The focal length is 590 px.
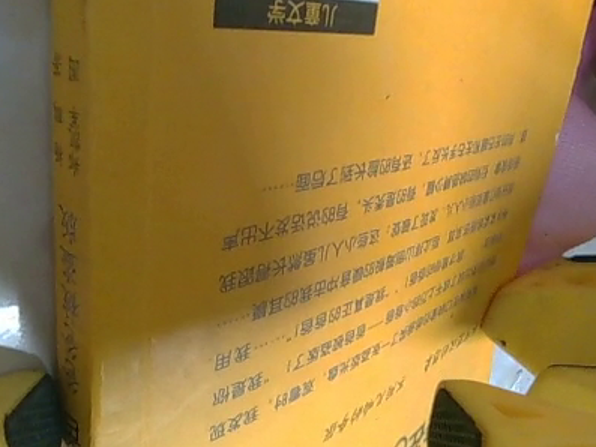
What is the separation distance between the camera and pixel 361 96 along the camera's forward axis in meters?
0.099

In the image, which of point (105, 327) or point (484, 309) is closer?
point (105, 327)

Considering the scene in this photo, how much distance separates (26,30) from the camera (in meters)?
0.071

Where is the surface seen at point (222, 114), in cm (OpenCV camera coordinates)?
(-1.0, -1.5, 7.9)

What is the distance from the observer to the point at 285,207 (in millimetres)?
94

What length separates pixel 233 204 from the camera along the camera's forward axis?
8.6 centimetres

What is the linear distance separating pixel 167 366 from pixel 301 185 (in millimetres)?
35

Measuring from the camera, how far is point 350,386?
12.9cm

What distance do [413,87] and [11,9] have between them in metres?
0.070

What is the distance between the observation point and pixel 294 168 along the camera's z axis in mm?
93

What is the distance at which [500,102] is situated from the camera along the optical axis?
0.136m

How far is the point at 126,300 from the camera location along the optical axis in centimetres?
7.8

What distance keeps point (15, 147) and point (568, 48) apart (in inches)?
5.32

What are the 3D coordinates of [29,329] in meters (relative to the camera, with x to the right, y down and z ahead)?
(-0.040, 0.016, 0.085)

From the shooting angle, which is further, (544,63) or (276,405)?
(544,63)

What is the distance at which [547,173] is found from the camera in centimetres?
17.3

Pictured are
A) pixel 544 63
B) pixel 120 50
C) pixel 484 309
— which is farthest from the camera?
pixel 484 309

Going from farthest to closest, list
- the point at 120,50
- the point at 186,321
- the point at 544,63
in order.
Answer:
the point at 544,63 → the point at 186,321 → the point at 120,50

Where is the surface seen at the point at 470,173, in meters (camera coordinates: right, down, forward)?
(0.039, -0.012, 0.137)

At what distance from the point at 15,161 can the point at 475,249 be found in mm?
115

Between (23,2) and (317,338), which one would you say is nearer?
(23,2)

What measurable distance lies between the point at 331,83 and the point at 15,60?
0.046 metres
